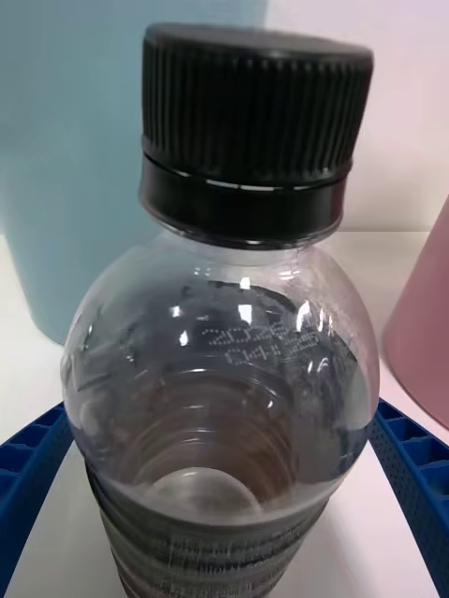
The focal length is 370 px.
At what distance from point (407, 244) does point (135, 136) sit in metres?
0.34

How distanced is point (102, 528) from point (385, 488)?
0.14 metres

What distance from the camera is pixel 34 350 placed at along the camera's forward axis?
240 mm

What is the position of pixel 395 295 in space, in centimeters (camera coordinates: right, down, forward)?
(15.0, -0.5, 32.0)

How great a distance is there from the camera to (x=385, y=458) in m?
0.12

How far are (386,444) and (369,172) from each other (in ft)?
1.02

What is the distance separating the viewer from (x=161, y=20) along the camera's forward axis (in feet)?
0.43

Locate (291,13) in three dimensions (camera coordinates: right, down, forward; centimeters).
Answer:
(5.0, -21.2, 26.8)

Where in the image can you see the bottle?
[225, 375]

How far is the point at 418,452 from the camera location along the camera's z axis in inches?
4.43

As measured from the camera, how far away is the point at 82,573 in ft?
0.48

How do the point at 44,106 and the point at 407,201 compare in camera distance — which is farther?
the point at 407,201

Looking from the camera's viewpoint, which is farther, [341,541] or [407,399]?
[407,399]

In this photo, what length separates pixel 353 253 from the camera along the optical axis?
1.215 feet

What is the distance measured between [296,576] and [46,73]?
0.733 feet

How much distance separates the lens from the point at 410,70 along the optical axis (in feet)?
1.00

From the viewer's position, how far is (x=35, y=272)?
0.21 m

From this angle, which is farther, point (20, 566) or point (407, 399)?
point (407, 399)
